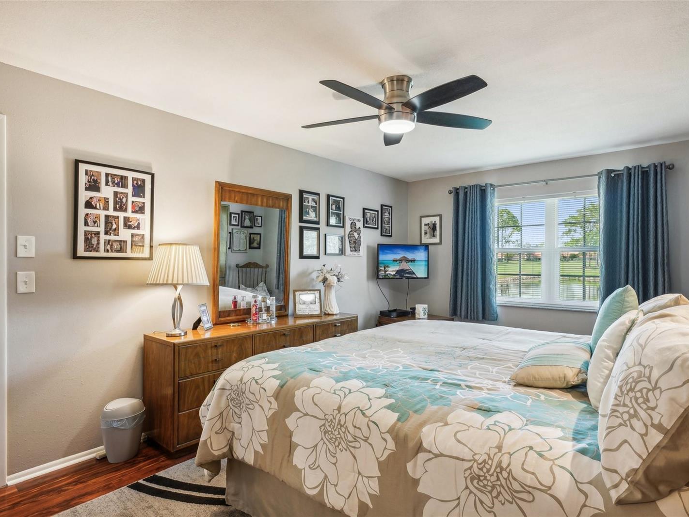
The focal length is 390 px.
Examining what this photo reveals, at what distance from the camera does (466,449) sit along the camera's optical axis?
125cm

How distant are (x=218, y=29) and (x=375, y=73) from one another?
93cm

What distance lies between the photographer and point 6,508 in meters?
2.21

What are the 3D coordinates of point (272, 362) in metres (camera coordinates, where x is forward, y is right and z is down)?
(2.08, -0.38, 0.55)

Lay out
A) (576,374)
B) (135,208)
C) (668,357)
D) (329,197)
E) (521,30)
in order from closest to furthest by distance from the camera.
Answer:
1. (668,357)
2. (576,374)
3. (521,30)
4. (135,208)
5. (329,197)

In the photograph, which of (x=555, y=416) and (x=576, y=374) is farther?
(x=576, y=374)

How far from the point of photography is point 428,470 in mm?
1299

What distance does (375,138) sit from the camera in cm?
372

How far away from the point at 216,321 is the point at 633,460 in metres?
3.11

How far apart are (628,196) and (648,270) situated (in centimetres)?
76

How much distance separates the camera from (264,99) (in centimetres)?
288

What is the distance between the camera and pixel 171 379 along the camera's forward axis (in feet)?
9.00

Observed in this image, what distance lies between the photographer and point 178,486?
236 cm

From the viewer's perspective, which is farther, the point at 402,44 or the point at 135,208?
the point at 135,208

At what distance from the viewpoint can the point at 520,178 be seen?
4638mm

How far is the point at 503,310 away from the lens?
4.74 metres

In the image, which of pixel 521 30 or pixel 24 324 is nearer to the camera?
pixel 521 30

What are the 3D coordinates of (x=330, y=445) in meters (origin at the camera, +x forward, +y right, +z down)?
(1.58, -0.06, 0.76)

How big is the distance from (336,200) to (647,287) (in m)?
3.32

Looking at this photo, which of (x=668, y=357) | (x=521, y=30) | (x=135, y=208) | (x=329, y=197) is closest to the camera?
(x=668, y=357)

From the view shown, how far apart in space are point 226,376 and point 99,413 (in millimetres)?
1408

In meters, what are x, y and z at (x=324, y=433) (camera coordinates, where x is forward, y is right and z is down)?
(1.61, -0.08, 0.72)

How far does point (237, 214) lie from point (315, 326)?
128 centimetres
